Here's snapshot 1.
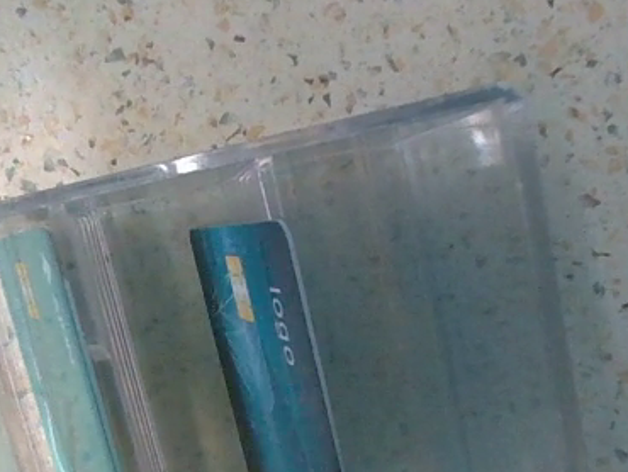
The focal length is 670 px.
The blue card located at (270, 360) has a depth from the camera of 102 millimeters.
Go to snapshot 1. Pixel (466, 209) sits 142 millimeters from the camera.
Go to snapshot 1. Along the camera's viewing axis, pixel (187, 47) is 147 millimeters out.
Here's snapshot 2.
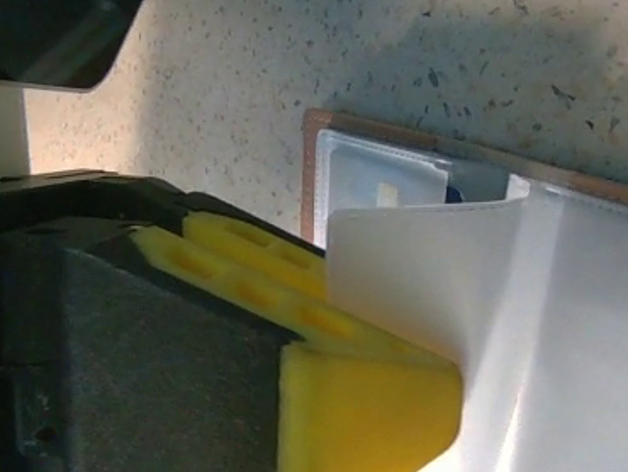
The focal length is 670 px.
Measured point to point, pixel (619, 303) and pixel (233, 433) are 75 millimeters apart.
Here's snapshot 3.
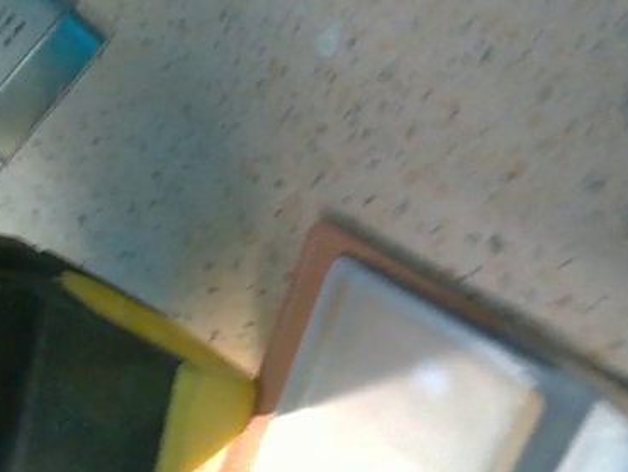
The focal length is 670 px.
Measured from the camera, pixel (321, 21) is 185 millimeters away.
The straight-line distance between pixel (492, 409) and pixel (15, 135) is 116 millimeters.
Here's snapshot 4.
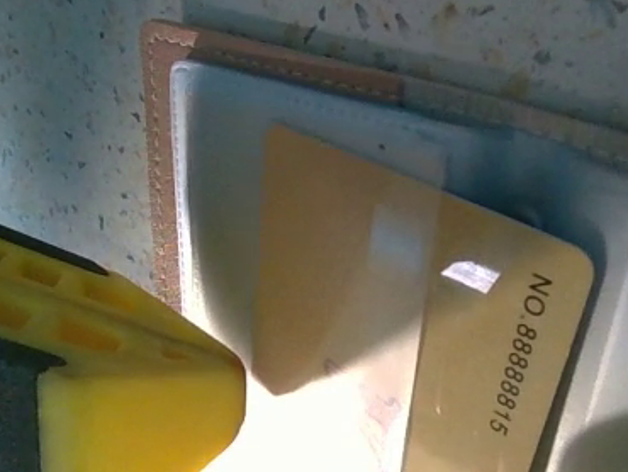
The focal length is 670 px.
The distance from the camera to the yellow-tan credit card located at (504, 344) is 91 millimeters.
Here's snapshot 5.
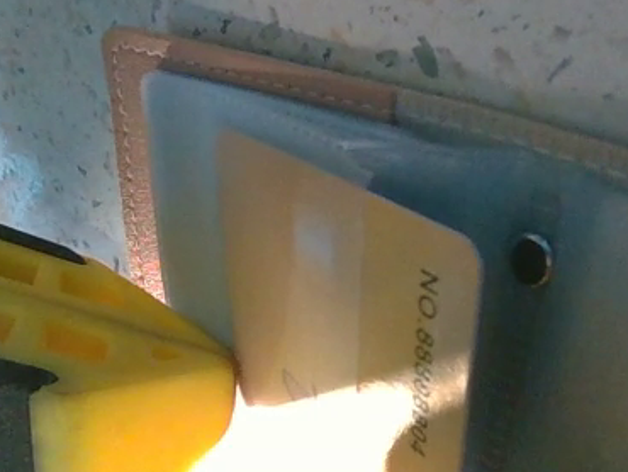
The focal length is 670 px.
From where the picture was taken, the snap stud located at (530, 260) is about 72 millimeters away.
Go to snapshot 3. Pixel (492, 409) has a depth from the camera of 146 millimeters.
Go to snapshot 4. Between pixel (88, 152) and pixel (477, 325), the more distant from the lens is pixel (88, 152).
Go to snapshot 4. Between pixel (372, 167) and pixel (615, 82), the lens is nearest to pixel (615, 82).
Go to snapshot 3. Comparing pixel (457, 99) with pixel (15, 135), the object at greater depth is pixel (457, 99).
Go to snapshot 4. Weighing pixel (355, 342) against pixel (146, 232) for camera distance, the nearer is pixel (355, 342).
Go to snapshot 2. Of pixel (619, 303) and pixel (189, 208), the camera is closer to pixel (619, 303).
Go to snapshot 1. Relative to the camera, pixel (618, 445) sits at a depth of 143 millimeters.
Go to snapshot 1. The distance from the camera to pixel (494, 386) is 145 millimeters.
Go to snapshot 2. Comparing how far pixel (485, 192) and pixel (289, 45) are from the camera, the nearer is pixel (485, 192).
